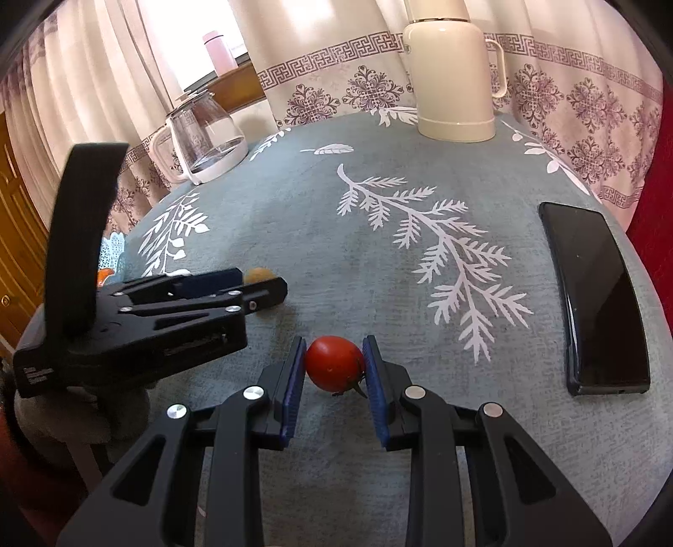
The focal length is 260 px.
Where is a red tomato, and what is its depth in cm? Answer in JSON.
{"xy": [335, 363], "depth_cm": 10.5}
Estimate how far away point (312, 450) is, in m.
0.11
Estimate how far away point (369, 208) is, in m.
0.23
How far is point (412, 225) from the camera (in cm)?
20.2
